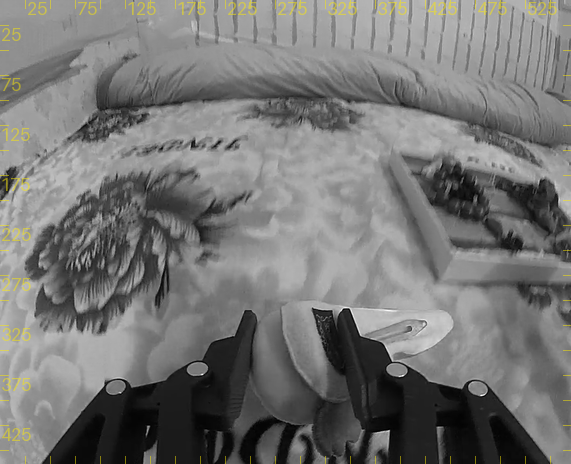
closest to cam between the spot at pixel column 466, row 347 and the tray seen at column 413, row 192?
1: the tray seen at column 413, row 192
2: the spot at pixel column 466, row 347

2

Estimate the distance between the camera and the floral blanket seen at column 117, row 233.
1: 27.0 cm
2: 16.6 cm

1

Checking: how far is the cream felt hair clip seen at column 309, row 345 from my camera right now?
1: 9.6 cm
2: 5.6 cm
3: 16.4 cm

1

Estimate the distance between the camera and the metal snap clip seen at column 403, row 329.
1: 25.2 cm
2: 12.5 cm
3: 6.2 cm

2

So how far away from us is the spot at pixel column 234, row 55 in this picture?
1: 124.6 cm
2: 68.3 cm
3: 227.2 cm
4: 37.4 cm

2

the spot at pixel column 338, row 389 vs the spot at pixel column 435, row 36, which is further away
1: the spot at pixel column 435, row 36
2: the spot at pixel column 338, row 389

1

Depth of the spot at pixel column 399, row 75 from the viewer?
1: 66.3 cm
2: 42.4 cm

1

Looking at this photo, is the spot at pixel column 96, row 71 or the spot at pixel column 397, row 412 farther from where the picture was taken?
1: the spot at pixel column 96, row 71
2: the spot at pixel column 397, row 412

1

